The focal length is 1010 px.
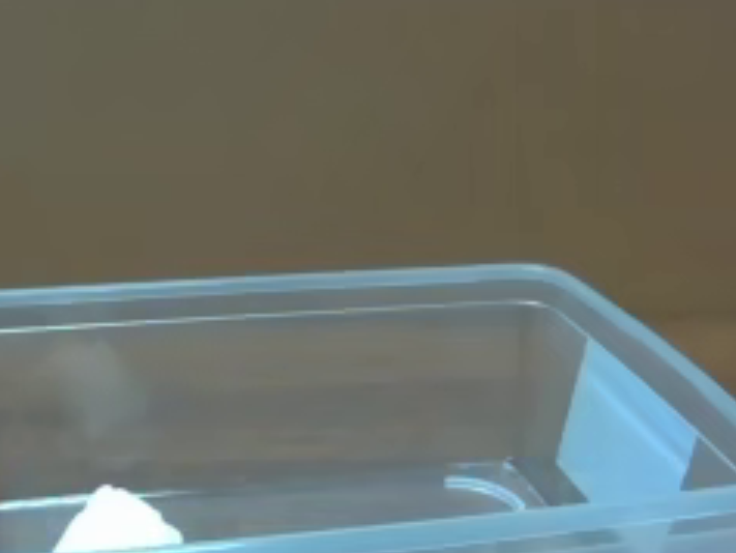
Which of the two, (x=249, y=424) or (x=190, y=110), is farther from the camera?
(x=190, y=110)

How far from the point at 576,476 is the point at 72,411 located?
220 mm

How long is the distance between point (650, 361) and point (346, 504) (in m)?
0.149

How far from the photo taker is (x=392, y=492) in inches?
18.32

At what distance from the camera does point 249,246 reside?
0.628 meters

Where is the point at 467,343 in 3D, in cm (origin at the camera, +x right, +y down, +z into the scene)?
(4.3, 3.1, 46.4)

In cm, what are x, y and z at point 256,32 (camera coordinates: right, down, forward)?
(-6.5, -13.7, 58.2)

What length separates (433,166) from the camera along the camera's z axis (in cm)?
63.4

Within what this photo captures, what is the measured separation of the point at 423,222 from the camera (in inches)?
25.45

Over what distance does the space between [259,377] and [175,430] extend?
4.5 centimetres

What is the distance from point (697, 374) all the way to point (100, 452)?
24.6 cm

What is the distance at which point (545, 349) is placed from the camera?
460mm

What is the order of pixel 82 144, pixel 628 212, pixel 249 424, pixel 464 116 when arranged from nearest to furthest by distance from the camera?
pixel 249 424 < pixel 82 144 < pixel 464 116 < pixel 628 212

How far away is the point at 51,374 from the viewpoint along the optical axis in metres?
0.416

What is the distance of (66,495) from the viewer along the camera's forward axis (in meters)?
0.435

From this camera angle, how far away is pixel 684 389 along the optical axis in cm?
37.3

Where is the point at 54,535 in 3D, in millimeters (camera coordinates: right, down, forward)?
(-133, 110, 407)

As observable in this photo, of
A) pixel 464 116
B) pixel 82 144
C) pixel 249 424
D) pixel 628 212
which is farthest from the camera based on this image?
pixel 628 212

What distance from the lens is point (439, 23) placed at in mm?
603

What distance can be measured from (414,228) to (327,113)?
9.3cm

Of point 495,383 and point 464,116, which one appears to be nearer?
point 495,383

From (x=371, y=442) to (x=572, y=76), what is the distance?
0.919 feet

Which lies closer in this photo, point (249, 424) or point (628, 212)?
point (249, 424)
